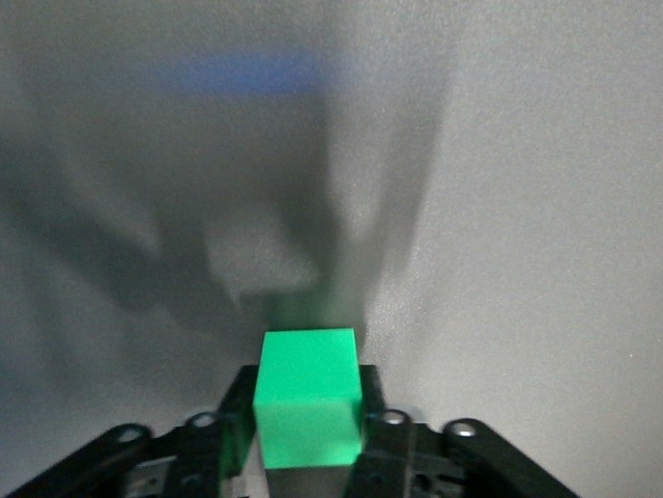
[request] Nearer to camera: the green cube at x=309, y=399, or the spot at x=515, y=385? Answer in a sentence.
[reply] Between the green cube at x=309, y=399 and the spot at x=515, y=385, the one closer to the camera is the green cube at x=309, y=399.
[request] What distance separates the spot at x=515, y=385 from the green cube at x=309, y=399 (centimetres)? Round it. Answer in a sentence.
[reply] The distance separating the spot at x=515, y=385 and the green cube at x=309, y=399 is roughly 11 cm.
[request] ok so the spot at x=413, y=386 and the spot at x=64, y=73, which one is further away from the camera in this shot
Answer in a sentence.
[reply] For the spot at x=413, y=386 versus the spot at x=64, y=73, the deeper object is the spot at x=413, y=386.
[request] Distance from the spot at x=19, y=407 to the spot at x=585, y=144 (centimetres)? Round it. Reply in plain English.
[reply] Straight-line distance, the spot at x=585, y=144 to the spot at x=19, y=407: 25 cm.
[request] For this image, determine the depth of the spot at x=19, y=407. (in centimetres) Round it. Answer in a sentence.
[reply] The photo places the spot at x=19, y=407 at a depth of 17 cm.
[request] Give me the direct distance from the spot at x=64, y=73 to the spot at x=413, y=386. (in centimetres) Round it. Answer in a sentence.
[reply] The spot at x=64, y=73 and the spot at x=413, y=386 are 17 cm apart.
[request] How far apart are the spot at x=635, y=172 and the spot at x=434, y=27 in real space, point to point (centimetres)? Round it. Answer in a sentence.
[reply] The distance separating the spot at x=635, y=172 and the spot at x=434, y=27 is roughly 9 cm.
